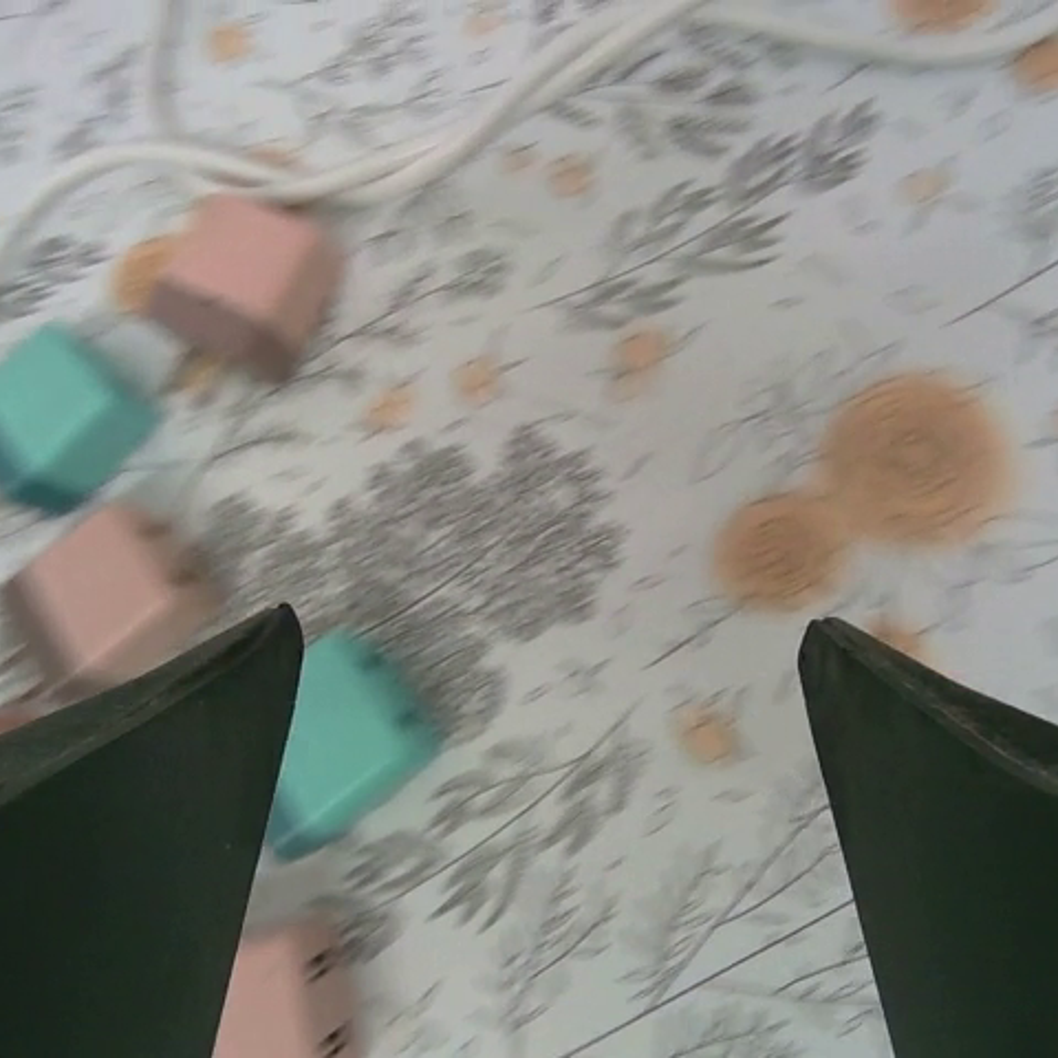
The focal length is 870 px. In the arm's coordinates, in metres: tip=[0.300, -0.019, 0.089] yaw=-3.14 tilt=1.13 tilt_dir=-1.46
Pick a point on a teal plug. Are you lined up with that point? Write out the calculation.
Teal plug: at (353, 739)
Spot straight below the gripper: (623, 673)
Gap right in the image ≈ -0.062 m
Gap up in the image ≈ -0.017 m
Image right, in the arm's axes = (cos(yaw), sin(yaw)) = (cos(-3.14), sin(-3.14)) = (-1.000, -0.002)
Image up, in the arm's axes = (-sin(yaw), cos(yaw)) = (0.002, -1.000)
Move = gap right × image right + gap up × image up = -0.062 × (-1.000, -0.002) + (-0.017) × (0.002, -1.000) = (0.062, 0.017) m
Goal = tip + move = (0.300, -0.019) + (0.062, 0.017) = (0.362, -0.002) m
Length of the move = √(0.062² + 0.017²) = 0.064 m
Lined up (within 0.02 m)? 0.064 ≥ 0.02, so no
